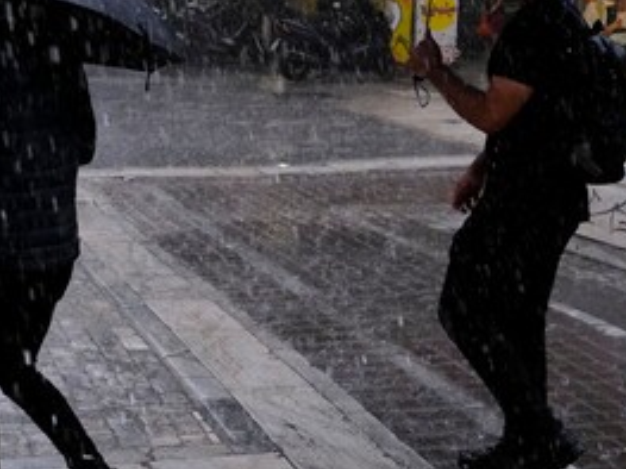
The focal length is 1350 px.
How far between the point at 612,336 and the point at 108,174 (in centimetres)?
591

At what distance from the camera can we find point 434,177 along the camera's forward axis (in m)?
11.8

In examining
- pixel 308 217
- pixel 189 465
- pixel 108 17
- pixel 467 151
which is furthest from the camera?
pixel 467 151

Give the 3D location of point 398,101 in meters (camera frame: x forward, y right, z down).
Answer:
(18.66, 1.17, -1.83)

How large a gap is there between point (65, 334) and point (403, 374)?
161cm

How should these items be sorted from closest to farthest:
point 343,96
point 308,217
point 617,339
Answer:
point 617,339 < point 308,217 < point 343,96

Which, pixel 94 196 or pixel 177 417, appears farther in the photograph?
pixel 94 196

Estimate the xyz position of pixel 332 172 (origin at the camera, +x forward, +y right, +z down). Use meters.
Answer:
(11.90, 0.17, -0.54)

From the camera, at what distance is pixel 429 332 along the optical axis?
663 centimetres

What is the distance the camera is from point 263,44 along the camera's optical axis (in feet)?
78.3

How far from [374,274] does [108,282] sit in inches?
61.1

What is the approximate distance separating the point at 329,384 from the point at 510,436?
135cm

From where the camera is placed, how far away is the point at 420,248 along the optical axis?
866 cm

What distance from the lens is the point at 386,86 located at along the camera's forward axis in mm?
21006

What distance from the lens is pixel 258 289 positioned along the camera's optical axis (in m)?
7.47

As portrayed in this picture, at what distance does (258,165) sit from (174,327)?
5.83 metres

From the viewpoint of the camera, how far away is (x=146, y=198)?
33.9ft

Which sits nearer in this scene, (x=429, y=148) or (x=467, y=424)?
(x=467, y=424)

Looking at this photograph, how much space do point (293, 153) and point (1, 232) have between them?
31.8 ft

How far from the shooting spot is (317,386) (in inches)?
221

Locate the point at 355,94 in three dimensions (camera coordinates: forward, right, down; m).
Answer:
(19.78, 0.62, -2.05)

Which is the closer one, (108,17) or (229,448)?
(108,17)

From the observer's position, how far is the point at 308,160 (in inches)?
498
